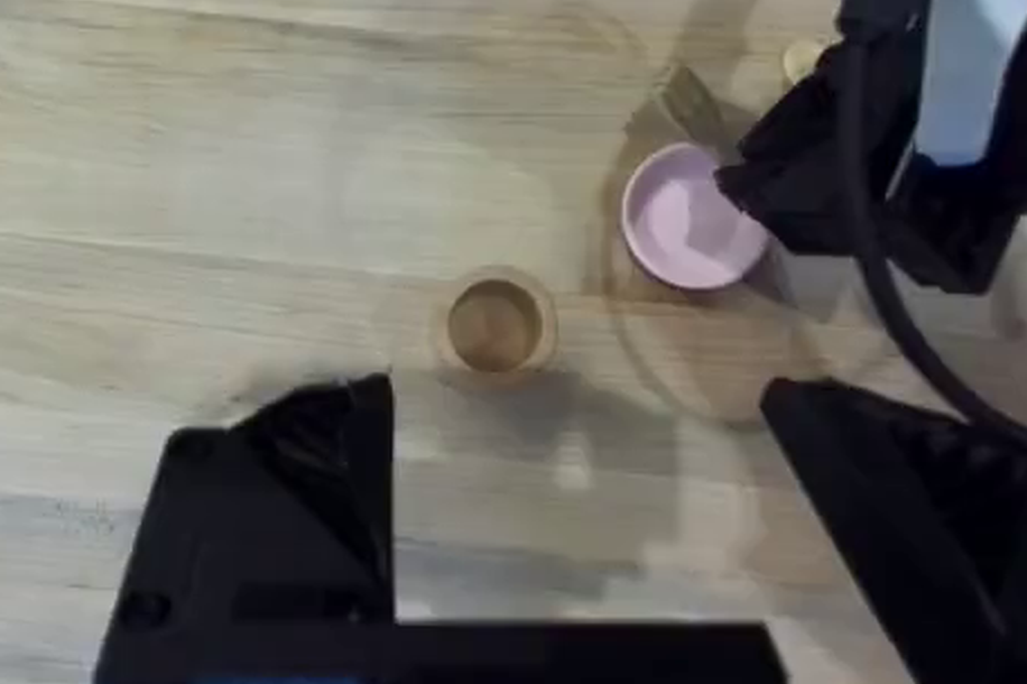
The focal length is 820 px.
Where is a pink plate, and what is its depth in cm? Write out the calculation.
Pixel: (698, 241)
Opposite edges: (643, 164), (727, 283)
Size in pixels = √((727 - 643)² + (283 - 164)²) = 146 px
Actual size ≈ 7.7 cm
Distance = focal length · actual size / size in pixels = 820 · 7.7 / 146 = 43.2 cm
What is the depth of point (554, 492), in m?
0.428
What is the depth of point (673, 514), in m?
0.426
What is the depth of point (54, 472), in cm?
43.2
